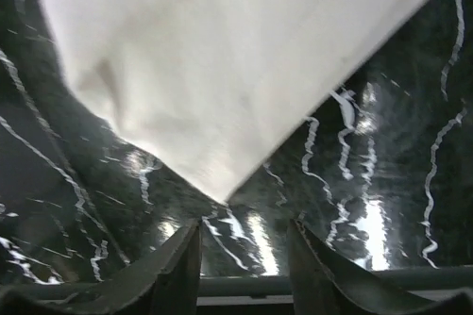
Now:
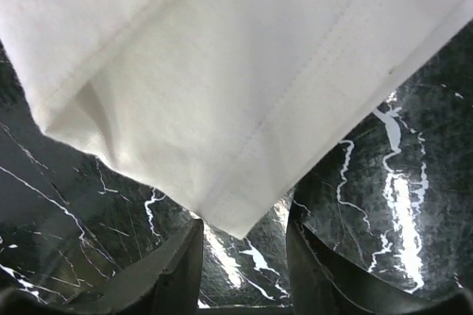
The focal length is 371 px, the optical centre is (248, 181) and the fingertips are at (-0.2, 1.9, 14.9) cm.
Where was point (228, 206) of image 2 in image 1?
[213, 174]
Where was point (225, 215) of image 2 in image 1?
[210, 182]
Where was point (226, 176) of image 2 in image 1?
[213, 145]
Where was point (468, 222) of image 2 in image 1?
[407, 193]
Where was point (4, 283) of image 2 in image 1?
out of view
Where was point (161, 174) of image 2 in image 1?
[160, 143]
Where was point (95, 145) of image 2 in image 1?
[108, 112]
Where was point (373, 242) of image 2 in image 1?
[332, 211]
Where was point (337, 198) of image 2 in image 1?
[303, 169]
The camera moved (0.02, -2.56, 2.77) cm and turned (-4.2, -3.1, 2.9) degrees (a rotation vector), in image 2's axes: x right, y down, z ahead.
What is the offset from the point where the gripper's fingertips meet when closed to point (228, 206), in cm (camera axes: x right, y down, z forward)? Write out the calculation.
In image 1: (213, 174)
Lens distortion: small
With the camera's turn undone = (213, 174) rotated by (4.2, 3.1, -2.9) degrees = (232, 148)
Shift in y = 148 - 206 = -58 px
Pixels from centre = 148 - 181 = -33 px
Depth = (focal length * move down - pixels from centre * move ahead) / shift = (371 * (-2.56) - (-33) * 2.77) / (-58) = (-949.76 - (-91.41)) / (-58) = -858.35 / (-58) = 14.8 cm
Right of the camera = (x - centre x) * depth / focal length = (228 - 248) * 14.8 / 371 = -0.8 cm
Down from the camera = (y - centre y) * depth / focal length = (206 - 181) * 14.8 / 371 = 1.0 cm
Offset = (right, down, depth) - fingertips = (-0.8, 1.0, 14.8) - (-0.2, 1.9, 14.9) = (-0.6, -0.9, -0.1) cm
Is that point where the fingertips would close? maybe
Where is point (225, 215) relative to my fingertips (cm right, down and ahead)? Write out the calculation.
In image 1: (210, 182)
Lens distortion: small
With the camera's turn undone = (210, 182) rotated by (4.2, 3.1, -2.9) degrees = (230, 156)
Shift in y = 156 - 215 = -59 px
Pixels from centre = 156 - 181 = -25 px
Depth = (focal length * move down - pixels from centre * move ahead) / shift = (371 * (-2.56) - (-25) * 2.77) / (-59) = (-949.76 - (-69.25)) / (-59) = -880.51 / (-59) = 14.9 cm
Right of the camera = (x - centre x) * depth / focal length = (225 - 248) * 14.9 / 371 = -0.9 cm
Down from the camera = (y - centre y) * depth / focal length = (215 - 181) * 14.9 / 371 = 1.4 cm
Offset = (right, down, depth) - fingertips = (-0.9, 1.4, 14.9) - (-0.2, 1.9, 14.9) = (-0.7, -0.5, 0.0) cm
Is that point where the fingertips would close? yes
